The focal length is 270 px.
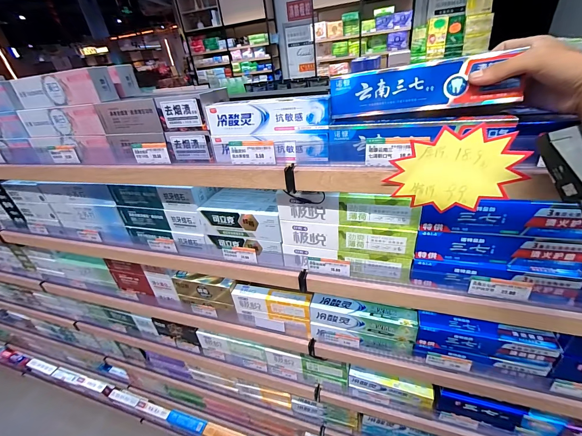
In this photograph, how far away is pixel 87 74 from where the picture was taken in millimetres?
480

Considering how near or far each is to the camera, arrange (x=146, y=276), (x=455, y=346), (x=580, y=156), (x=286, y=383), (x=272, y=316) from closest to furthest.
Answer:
(x=580, y=156)
(x=455, y=346)
(x=272, y=316)
(x=146, y=276)
(x=286, y=383)

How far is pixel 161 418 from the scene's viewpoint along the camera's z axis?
1402 mm

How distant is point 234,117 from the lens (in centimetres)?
43.2

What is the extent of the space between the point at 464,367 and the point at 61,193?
1.015 m

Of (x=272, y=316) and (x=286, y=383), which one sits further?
(x=286, y=383)

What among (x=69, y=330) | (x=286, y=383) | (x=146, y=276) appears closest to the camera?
(x=146, y=276)

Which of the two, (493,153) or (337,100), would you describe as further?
(337,100)

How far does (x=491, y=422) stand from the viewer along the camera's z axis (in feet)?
2.114

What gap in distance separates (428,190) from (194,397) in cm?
134.4

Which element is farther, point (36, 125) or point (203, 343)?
point (203, 343)

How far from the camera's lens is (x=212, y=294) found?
71.8cm

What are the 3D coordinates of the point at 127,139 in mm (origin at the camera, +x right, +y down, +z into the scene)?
(-315, -150, 526)

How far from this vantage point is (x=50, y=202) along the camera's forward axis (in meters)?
0.726

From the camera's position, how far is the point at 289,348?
74.7cm

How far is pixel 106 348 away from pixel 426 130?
1451 millimetres

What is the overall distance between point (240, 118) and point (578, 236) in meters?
0.512

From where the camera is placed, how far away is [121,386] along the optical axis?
149.1 centimetres

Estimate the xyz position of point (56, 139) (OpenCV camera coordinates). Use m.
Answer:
(-0.501, -0.167, 0.585)

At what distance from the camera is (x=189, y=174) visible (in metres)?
0.478

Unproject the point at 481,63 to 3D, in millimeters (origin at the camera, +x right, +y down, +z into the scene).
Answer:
(223, -181, 320)

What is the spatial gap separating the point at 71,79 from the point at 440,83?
626 millimetres

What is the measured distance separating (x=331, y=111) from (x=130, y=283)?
2.490ft
